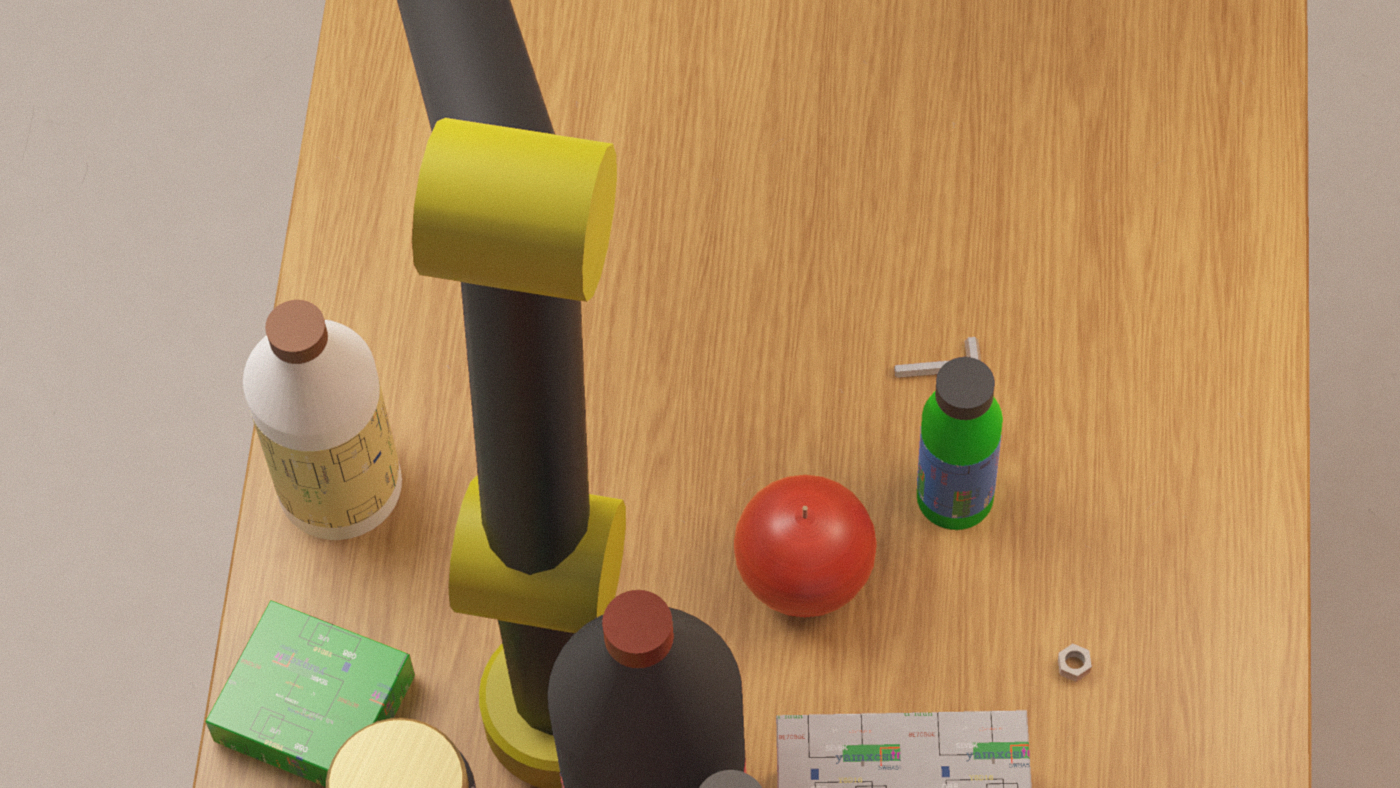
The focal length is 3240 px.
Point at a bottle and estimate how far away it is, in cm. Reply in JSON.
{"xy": [959, 446], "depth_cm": 166.9}
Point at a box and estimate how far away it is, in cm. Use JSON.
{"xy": [306, 691], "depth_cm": 168.6}
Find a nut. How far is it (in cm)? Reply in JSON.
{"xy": [1077, 653], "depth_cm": 170.9}
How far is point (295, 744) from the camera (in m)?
1.672
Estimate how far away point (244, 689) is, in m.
1.687
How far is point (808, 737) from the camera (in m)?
1.615
